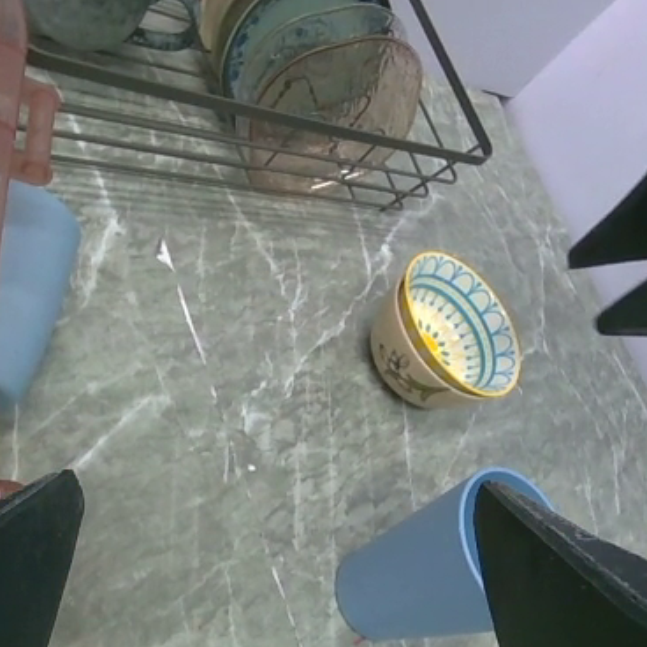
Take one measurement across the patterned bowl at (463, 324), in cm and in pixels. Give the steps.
Real span ~ 12.4 cm
Opposite edges: (416, 256), (502, 395)
Span in the image = sqrt((502 - 416)**2 + (395 - 256)**2) = 163 px
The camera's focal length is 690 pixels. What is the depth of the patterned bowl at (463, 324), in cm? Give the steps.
Distance from the camera = focal length * real span / span in the image = 690 * 12.4 / 163 = 52.5 cm
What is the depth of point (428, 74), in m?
0.838
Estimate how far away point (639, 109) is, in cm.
83.7
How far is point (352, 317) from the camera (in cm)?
56.8
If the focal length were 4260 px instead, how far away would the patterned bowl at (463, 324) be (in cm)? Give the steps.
Distance from the camera = focal length * real span / span in the image = 4260 * 12.4 / 163 = 324.1 cm
